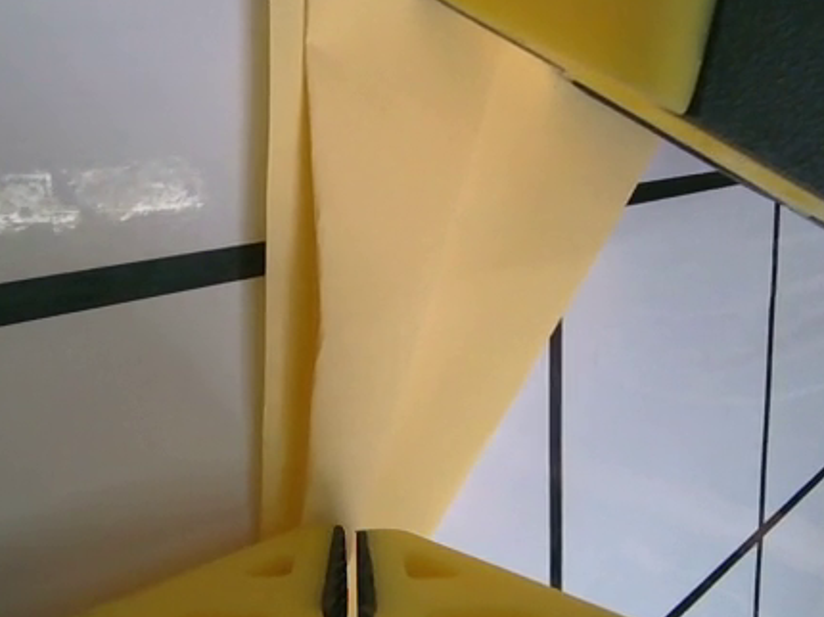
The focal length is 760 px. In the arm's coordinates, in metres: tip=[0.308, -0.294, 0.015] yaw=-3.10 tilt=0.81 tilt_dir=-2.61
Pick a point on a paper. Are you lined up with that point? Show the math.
Paper: at (439, 263)
Going straight down, the gripper lands at: (315, 544)
Offset right in the image ≈ 0.023 m
Offset up in the image ≈ 0.036 m
Image right, in the arm's axes = (cos(yaw), sin(yaw)) = (cos(-3.10), sin(-3.10)) = (-0.999, -0.042)
Image up, in the arm's axes = (-sin(yaw), cos(yaw)) = (0.042, -0.999)
Move = offset right × image right + offset up × image up = 0.023 × (-0.999, -0.042) + 0.036 × (0.042, -0.999) = (-0.021, -0.037) m
Goal = tip + move = (0.308, -0.294) + (-0.021, -0.037) = (0.287, -0.331) m
Distance to move = √((-0.021)² + (-0.037)²) = 0.043 m
Lined up (within 0.02 m)? 0.043 ≥ 0.02, so no
